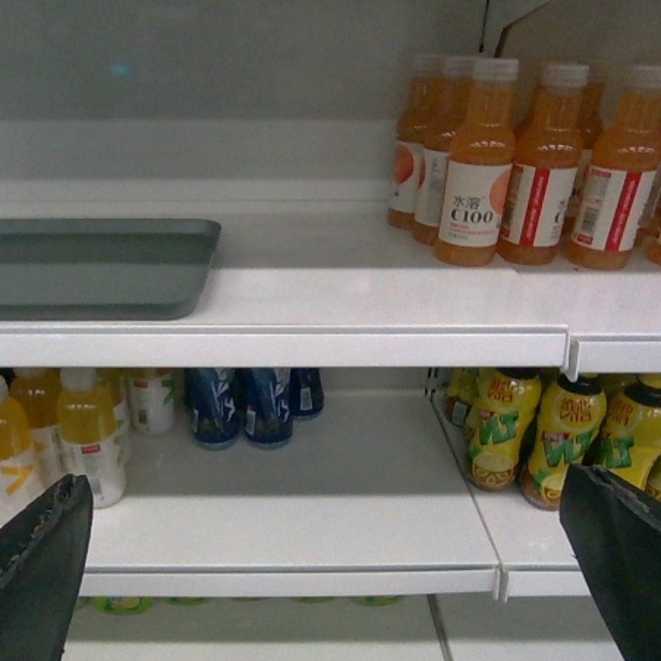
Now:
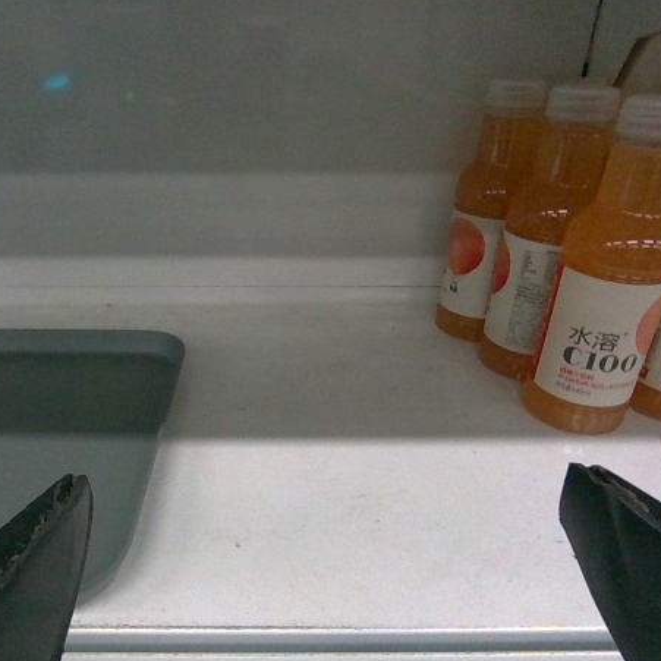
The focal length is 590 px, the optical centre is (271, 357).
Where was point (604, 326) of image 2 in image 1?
[471, 193]
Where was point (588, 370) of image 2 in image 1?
[465, 222]
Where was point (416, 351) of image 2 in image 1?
[372, 234]
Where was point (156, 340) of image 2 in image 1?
[201, 225]
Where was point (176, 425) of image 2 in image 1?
[219, 263]
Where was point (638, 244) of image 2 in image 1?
[487, 143]
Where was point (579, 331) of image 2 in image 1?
[458, 198]
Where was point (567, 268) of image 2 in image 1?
[451, 161]
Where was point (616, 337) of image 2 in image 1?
[478, 200]
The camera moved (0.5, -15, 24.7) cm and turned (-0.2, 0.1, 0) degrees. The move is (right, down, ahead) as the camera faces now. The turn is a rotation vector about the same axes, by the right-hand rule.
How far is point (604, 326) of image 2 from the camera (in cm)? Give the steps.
Same point in image 1: (471, 193)
Lens distortion: small
Corrected for the turn = (471, 193) rotated by (0.2, -0.1, 0) degrees = (470, 191)
Parallax in y = 191 - 326 = -135 px
Pixels from centre = 191 - 357 = -166 px
Depth = (focal length * move down - pixels from centre * move ahead) / parallax = (590 * (-15) - (-166) * 24.7) / (-135) = (-8850 - (-4100.2)) / (-135) = -4749.8 / (-135) = 35.2 cm
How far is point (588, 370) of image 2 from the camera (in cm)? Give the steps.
Same point in image 1: (465, 222)
Lens distortion: small
Corrected for the turn = (465, 222) rotated by (0.2, -0.1, 0) degrees = (464, 220)
Parallax in y = 220 - 370 = -150 px
Pixels from centre = 220 - 357 = -137 px
Depth = (focal length * move down - pixels from centre * move ahead) / parallax = (590 * (-15) - (-137) * 24.7) / (-150) = (-8850 - (-3383.9)) / (-150) = -5466.1 / (-150) = 36.4 cm
